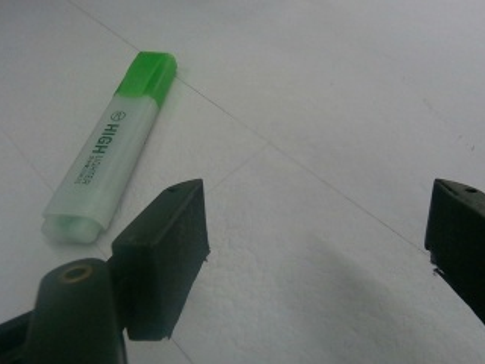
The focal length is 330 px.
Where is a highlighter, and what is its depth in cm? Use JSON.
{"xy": [111, 163], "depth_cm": 14.9}
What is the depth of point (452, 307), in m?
0.130
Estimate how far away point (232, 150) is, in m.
0.173
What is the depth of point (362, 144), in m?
0.177
